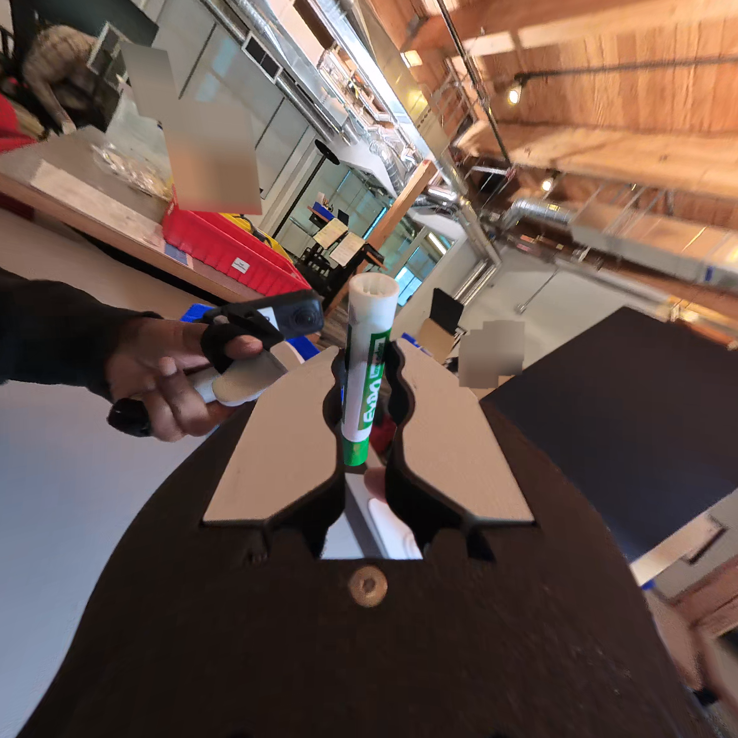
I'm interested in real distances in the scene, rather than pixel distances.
1. Based on this photo, what's the distance between point (75, 0) and point (54, 189)?
About 5.48 m apart.
2. Quick one: depth of point (54, 189)?
Depth: 0.60 m.
3. Find the depth of point (630, 191).
It's roughly 3.22 m from the lens.
4. How far is point (656, 238) from me, looking through this camera?
The camera is 2.59 m from point (656, 238).
5. distance camera point (737, 602)
1.61 m.
6. Point (697, 225) or point (150, 2), farther from camera?
Point (150, 2) is the more distant one.
7. Point (75, 0) — depth?
3.49 m or so.
8. need distance point (737, 602) to point (630, 191)
Around 3.56 m.
